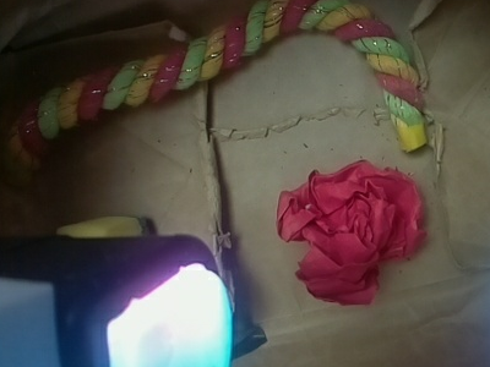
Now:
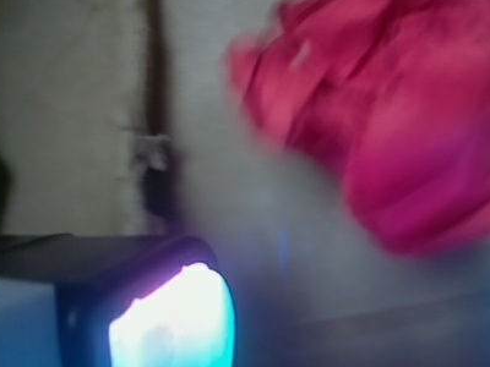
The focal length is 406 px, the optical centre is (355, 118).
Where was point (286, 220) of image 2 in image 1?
[294, 266]
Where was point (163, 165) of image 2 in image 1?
[229, 245]
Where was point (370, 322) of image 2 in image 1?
[339, 313]
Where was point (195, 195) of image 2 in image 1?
[249, 257]
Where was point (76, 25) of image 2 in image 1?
[182, 180]
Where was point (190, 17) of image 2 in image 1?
[237, 170]
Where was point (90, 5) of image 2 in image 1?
[187, 169]
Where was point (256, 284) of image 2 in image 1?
[283, 297]
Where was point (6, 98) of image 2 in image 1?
[151, 218]
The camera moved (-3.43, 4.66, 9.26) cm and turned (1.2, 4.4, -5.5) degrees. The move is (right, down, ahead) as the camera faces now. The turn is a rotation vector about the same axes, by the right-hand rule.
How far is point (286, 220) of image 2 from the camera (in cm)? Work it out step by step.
In image 1: (294, 266)
Lens distortion: small
With the camera's turn undone = (294, 266) rotated by (-1.2, -4.4, 5.5) degrees = (246, 270)
Disparity in y = 270 - 220 = 50 px
Pixels from centre = 270 - 118 = 152 px
Depth = (focal length * move down - pixels from centre * move ahead) / disparity = (406 * 4.66 - 152 * 9.26) / 50 = (1891.96 - 1407.52) / 50 = 484.44 / 50 = 9.7 cm
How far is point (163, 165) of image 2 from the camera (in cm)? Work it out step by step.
In image 1: (229, 245)
Lens distortion: small
With the camera's turn undone = (229, 245) rotated by (-1.2, -4.4, 5.5) degrees = (180, 244)
Disparity in y = 244 - 165 = 79 px
Pixels from centre = 244 - 118 = 126 px
Depth = (focal length * move down - pixels from centre * move ahead) / disparity = (406 * 4.66 - 126 * 9.26) / 79 = (1891.96 - 1166.76) / 79 = 725.2 / 79 = 9.2 cm
